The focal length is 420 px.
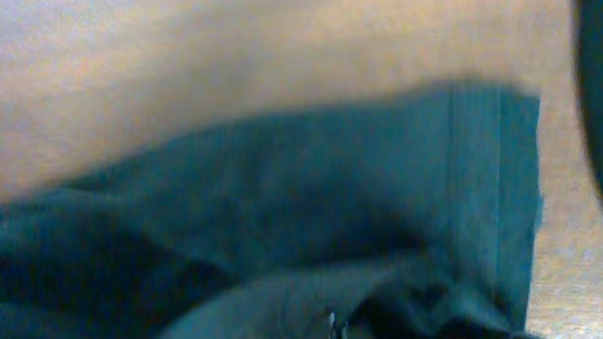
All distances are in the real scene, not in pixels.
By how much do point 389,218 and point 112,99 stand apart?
24.8 cm

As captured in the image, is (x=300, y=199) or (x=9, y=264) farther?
(x=9, y=264)

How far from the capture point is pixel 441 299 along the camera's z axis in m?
0.210

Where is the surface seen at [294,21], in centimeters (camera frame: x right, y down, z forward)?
(-0.4, -10.4, 29.7)

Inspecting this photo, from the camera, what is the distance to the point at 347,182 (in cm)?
24.9

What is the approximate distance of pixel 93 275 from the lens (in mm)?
300

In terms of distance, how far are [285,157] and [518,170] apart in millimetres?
138

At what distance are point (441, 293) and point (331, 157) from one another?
101 mm

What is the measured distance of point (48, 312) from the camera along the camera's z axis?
0.986 feet

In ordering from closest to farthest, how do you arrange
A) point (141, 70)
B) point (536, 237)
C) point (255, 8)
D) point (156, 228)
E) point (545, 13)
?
point (536, 237) → point (545, 13) → point (156, 228) → point (255, 8) → point (141, 70)

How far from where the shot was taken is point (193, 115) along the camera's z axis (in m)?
0.313

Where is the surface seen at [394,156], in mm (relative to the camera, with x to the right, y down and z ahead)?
(55, -7, 241)

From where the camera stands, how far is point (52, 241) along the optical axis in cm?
31.4

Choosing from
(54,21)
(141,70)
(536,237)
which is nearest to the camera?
(536,237)

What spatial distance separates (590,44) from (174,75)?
0.277m

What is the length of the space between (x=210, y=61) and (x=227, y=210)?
116 millimetres

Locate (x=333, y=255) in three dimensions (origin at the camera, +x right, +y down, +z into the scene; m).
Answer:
(0.019, 0.051, 0.245)

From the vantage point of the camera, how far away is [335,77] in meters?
0.273

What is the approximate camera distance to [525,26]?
0.231 metres

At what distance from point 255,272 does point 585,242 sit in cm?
18.4

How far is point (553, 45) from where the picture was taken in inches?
8.74

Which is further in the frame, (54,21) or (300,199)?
(54,21)

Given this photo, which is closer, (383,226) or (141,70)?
(383,226)
